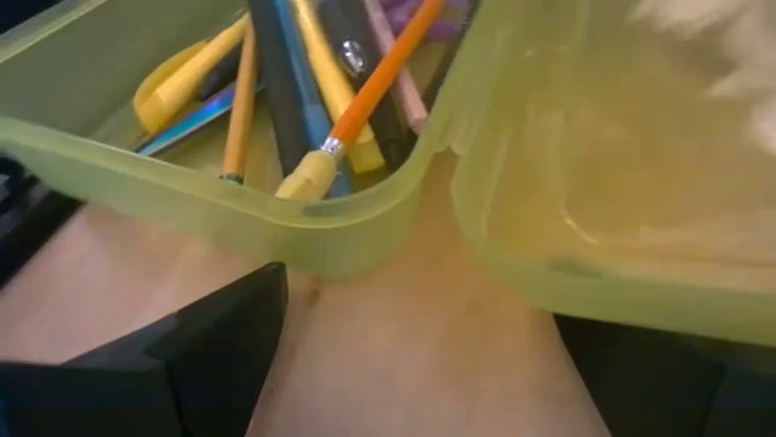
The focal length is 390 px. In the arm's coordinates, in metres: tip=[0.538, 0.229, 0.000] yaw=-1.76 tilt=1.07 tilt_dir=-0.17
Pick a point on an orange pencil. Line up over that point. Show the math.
Orange pencil: at (246, 83)
Going straight down, the gripper lands at: (424, 282)
Gap right in the picture ≈ -0.061 m
Gap up in the picture ≈ 0.072 m
Picture right, in the arm's axes = (cos(yaw), sin(yaw)) = (cos(-1.76), sin(-1.76)) = (-0.188, -0.982)
Picture up, in the arm's axes = (-sin(yaw), cos(yaw)) = (0.982, -0.188)
Move = gap right × picture right + gap up × picture up = -0.061 × (-0.188, -0.982) + 0.072 × (0.982, -0.188) = (0.082, 0.046) m
New position = tip + move = (0.538, 0.229) + (0.082, 0.046) = (0.620, 0.275) m
Distance to move = √(0.082² + 0.046²) = 0.094 m
Lined up already (within 0.02 m)? 0.094 ≥ 0.02, so no
